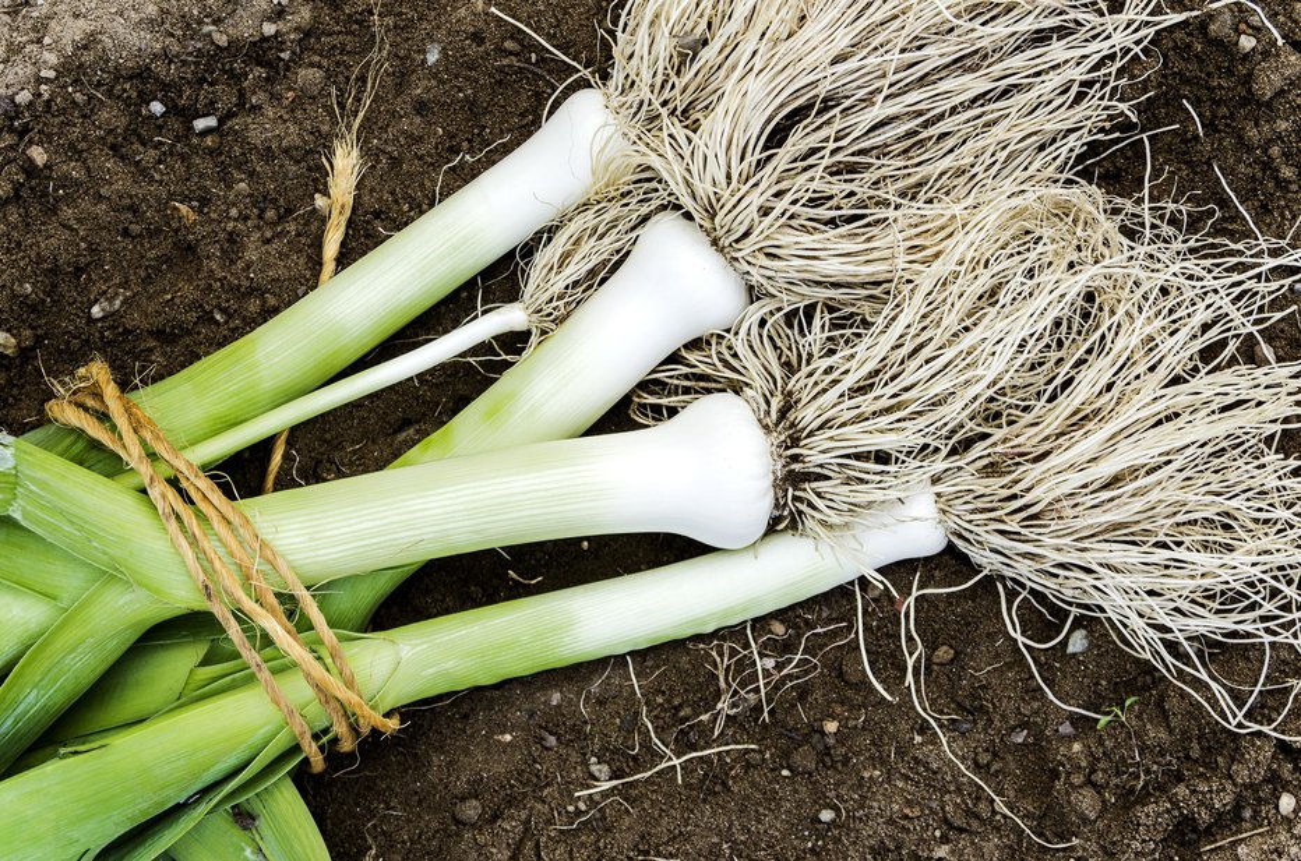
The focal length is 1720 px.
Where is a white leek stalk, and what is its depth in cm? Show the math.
Location: (376, 286)
Endpoints: (95, 466), (614, 131)
Size in pixels = √((614 - 95)² + (466 - 131)²) = 618 px
Real size ≈ 20.7 cm
Distance = focal length · real size / size in pixels = 1720 · 20.7 / 618 = 57.6 cm
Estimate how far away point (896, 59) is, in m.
0.551
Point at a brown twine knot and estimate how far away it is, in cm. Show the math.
Location: (219, 561)
Endpoints: (77, 371), (362, 734)
Size in pixels = √((362 - 77)² + (734 - 371)²) = 462 px
Real size ≈ 14.0 cm
Distance = focal length · real size / size in pixels = 1720 · 14.0 / 462 = 52.1 cm
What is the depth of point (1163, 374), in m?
0.558
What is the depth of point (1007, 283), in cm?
55.9
